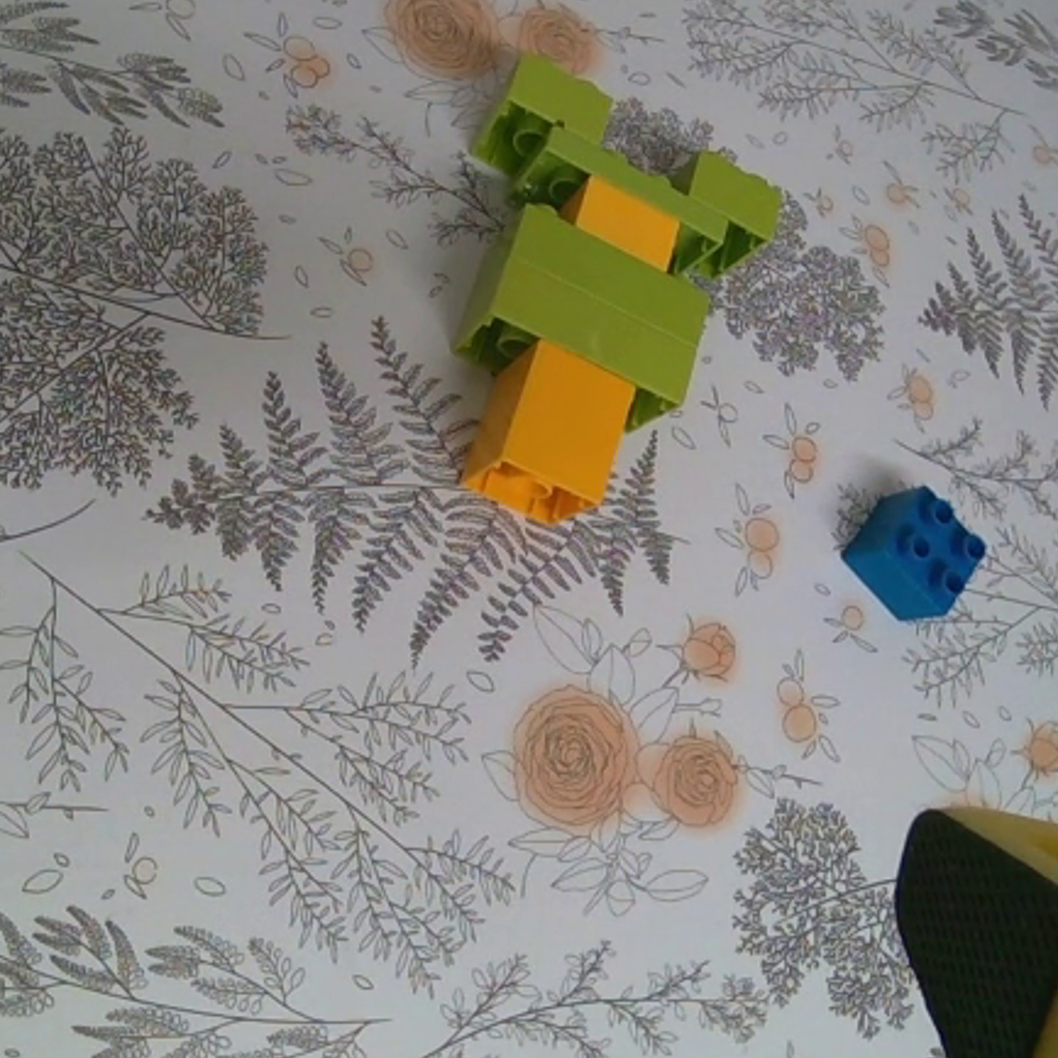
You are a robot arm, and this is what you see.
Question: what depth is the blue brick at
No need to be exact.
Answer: 12 in.

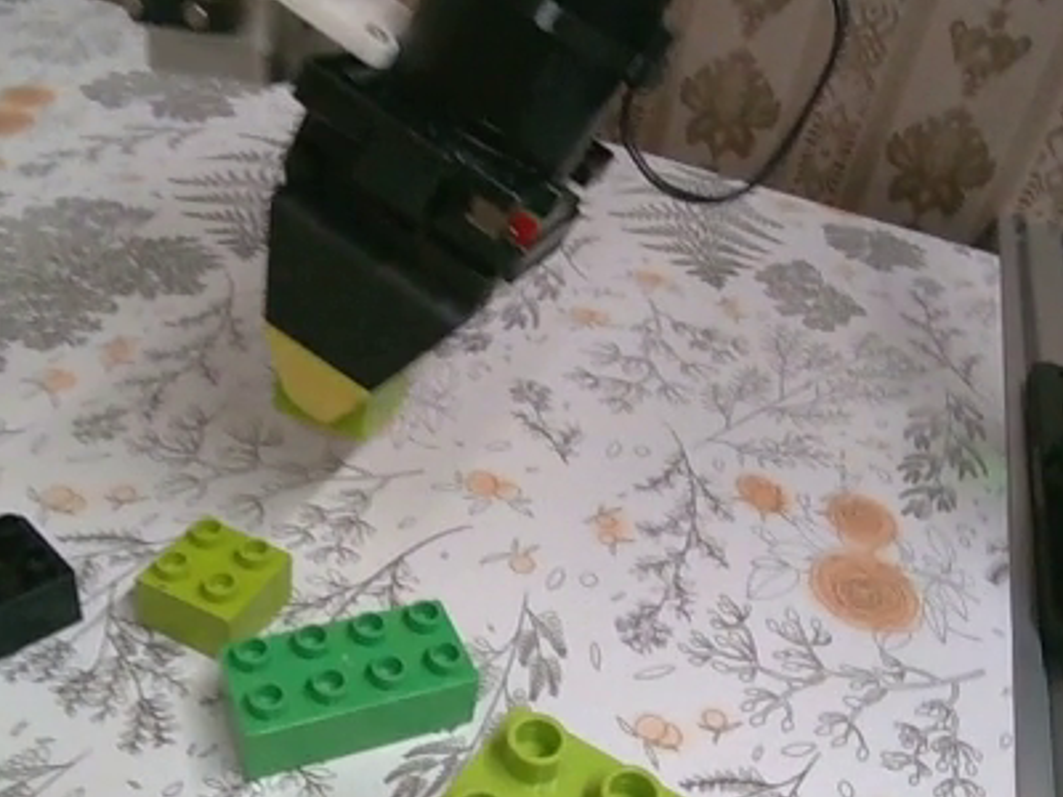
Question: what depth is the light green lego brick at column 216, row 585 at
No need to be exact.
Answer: 11 in.

